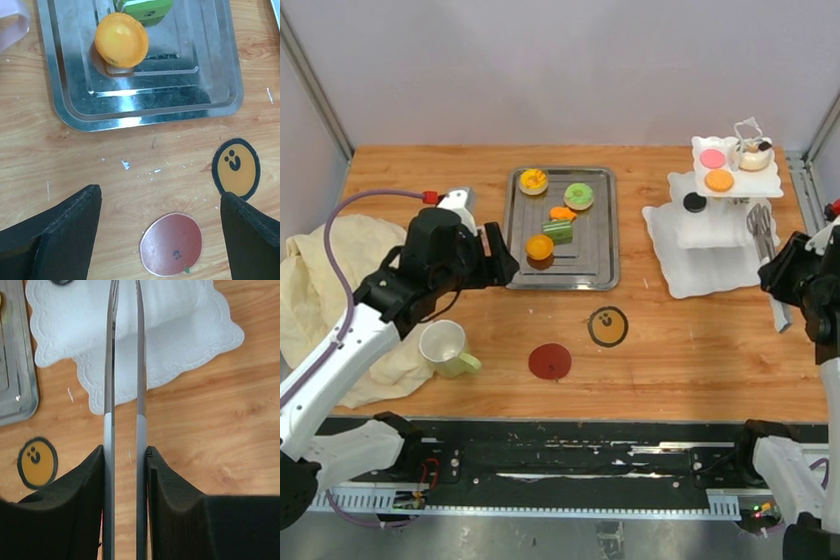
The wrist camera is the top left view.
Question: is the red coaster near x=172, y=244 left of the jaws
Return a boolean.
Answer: False

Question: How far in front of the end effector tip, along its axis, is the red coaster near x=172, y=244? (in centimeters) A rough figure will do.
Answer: 7 centimeters.

